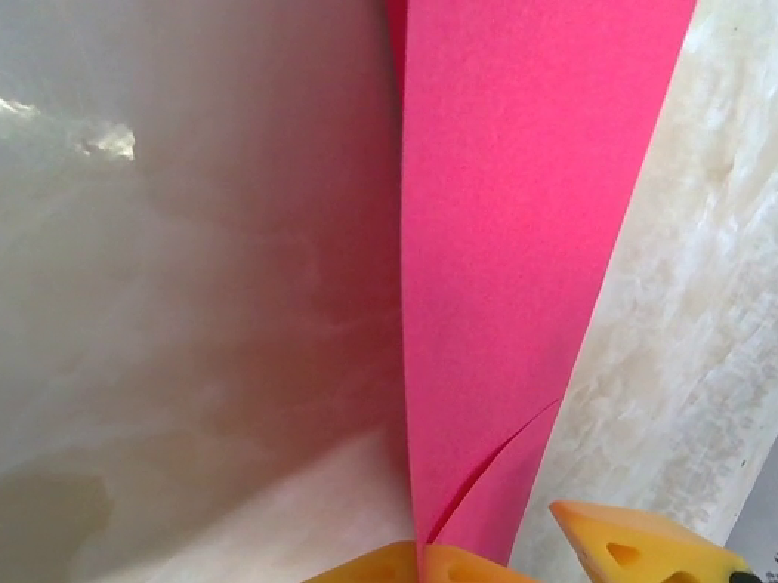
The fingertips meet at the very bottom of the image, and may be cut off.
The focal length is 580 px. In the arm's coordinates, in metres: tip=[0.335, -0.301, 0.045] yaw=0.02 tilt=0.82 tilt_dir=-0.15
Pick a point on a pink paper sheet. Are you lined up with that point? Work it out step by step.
Pink paper sheet: pixel (527, 253)
Where the gripper would land, going straight down: (316, 484)
Offset right in the image ≈ 0.057 m
Offset up in the image ≈ 0.031 m
Image right, in the arm's axes = (cos(yaw), sin(yaw)) = (cos(0.02), sin(0.02)) = (1.000, 0.020)
Image up, in the arm's axes = (-sin(yaw), cos(yaw)) = (-0.020, 1.000)
Move = offset right × image right + offset up × image up = 0.057 × (1.000, 0.020) + 0.031 × (-0.020, 1.000) = (0.056, 0.032) m
Goal = tip + move = (0.335, -0.301) + (0.056, 0.032) = (0.391, -0.269) m
Distance to move = √(0.056² + 0.032²) = 0.064 m
Lined up (within 0.02 m)? 0.064 ≥ 0.02, so no
